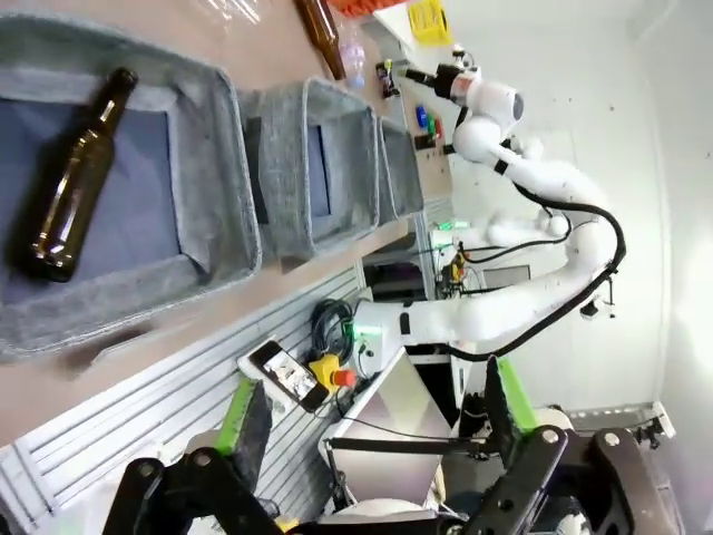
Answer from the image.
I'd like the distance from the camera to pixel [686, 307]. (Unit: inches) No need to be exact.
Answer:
Estimated at 102 in.
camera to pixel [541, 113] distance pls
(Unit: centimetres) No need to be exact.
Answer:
Maybe 306 cm.
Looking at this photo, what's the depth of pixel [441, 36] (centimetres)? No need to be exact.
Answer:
Roughly 201 cm.
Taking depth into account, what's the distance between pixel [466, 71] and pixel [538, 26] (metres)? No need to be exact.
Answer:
It comes to 2.86 m.
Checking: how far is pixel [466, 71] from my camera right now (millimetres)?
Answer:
Estimated at 924 mm.
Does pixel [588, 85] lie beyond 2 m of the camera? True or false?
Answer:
true
